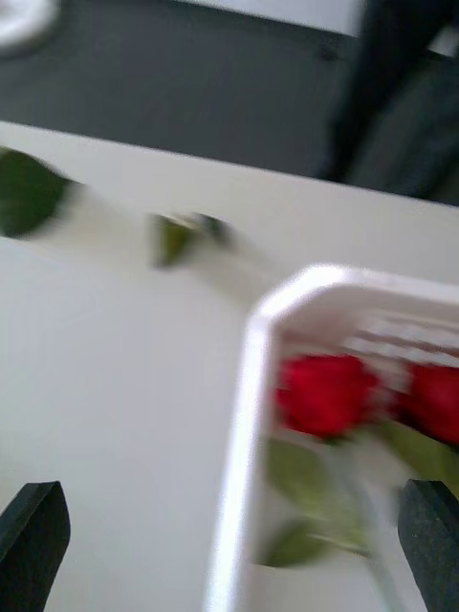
What's the grasp width for the red flower @ column 325, row 396? Tell me briefly.
Answer:
About 74 mm across.
Of the two, the red flower @ column 325, row 396 and the large dark leaf @ column 28, row 194, which one is farther back? Tell me briefly.
Answer:
Probably the large dark leaf.
